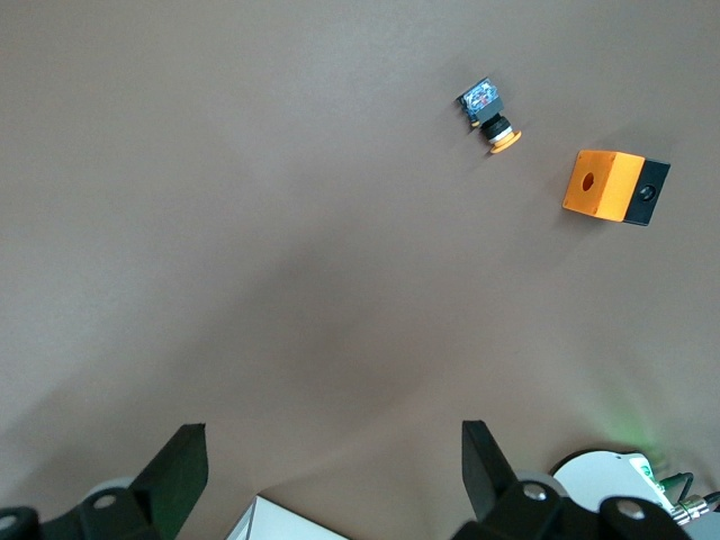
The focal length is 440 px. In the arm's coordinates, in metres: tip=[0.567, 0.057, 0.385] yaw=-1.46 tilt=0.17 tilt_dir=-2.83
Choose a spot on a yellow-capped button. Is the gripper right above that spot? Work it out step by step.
Yellow-capped button: at (492, 116)
Where the gripper would land: (338, 231)
Offset right in the image: about 0.175 m
Offset up in the image: about 0.131 m
Image right, in the arm's axes = (cos(yaw), sin(yaw)) = (cos(-1.46), sin(-1.46)) = (0.111, -0.994)
Image up, in the arm's axes = (-sin(yaw), cos(yaw)) = (0.994, 0.111)
Move = offset right * image right + offset up * image up = 0.175 * (0.111, -0.994) + 0.131 * (0.994, 0.111) = (0.150, -0.159) m
Target = tip + move = (0.567, 0.057) + (0.150, -0.159) = (0.717, -0.102) m
Length of the move = sqrt(0.150^2 + (-0.159)^2) = 0.219 m
Lined up (within 0.02 m)? 0.219 >= 0.02, so no
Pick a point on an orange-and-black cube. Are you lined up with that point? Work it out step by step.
Orange-and-black cube: at (613, 189)
Where the gripper would land: (338, 231)
Offset right in the image: about 0.300 m
Offset up in the image: about 0.053 m
Image right, in the arm's axes = (cos(yaw), sin(yaw)) = (cos(-1.46), sin(-1.46)) = (0.111, -0.994)
Image up, in the arm's axes = (-sin(yaw), cos(yaw)) = (0.994, 0.111)
Move = offset right * image right + offset up * image up = 0.300 * (0.111, -0.994) + 0.053 * (0.994, 0.111) = (0.086, -0.292) m
Target = tip + move = (0.567, 0.057) + (0.086, -0.292) = (0.653, -0.235) m
Length of the move = sqrt(0.086^2 + (-0.292)^2) = 0.304 m
Lined up (within 0.02 m)? 0.304 >= 0.02, so no
